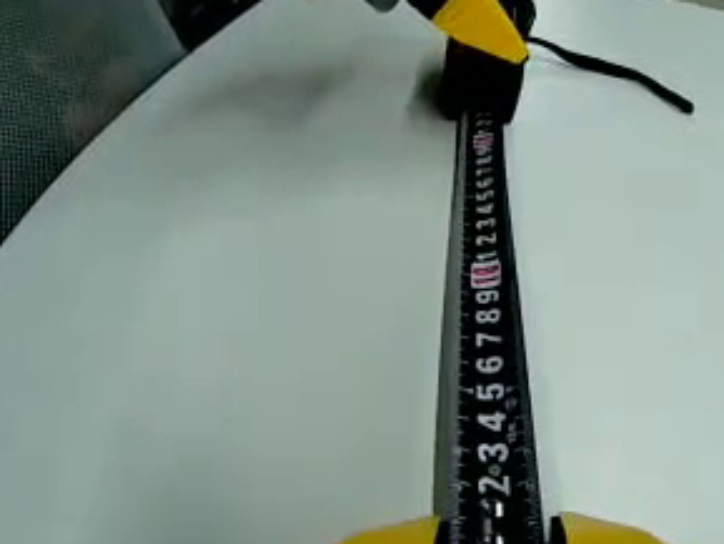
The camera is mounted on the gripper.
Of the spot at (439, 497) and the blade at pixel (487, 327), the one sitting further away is the blade at pixel (487, 327).
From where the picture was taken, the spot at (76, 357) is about 7.6 inches away.
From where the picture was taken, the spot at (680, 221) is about 8.4 inches away.
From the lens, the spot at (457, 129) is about 11.2 inches away.
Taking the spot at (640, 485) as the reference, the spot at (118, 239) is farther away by 4.4 inches.
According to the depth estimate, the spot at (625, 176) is 9.6 inches from the camera.
